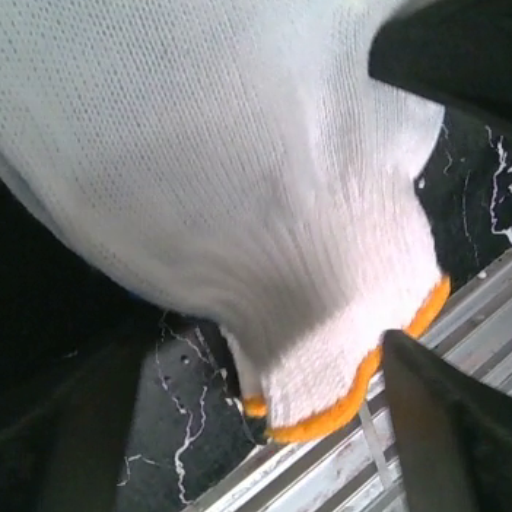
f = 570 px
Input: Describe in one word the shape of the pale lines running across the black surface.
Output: Jagged
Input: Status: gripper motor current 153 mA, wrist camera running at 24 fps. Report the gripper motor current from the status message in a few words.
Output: 153 mA
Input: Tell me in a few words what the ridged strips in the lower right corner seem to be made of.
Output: Silvery metal, perhaps aluminium
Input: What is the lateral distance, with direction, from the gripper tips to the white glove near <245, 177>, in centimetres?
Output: 0.4 to the left
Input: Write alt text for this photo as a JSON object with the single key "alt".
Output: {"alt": "Close-up of a white knitted glove with an orange-edged cuff, lying on a black surface with white veins beside ridged metal strips"}
